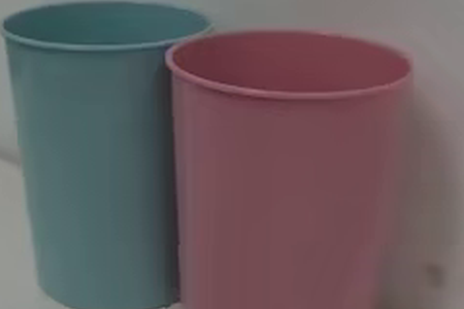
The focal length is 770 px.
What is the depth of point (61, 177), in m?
0.567
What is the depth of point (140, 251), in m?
0.598
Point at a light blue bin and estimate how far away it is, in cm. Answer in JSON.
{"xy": [92, 103], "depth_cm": 53.2}
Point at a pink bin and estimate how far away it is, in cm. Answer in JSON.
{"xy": [286, 177], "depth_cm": 46.3}
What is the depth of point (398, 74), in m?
0.509
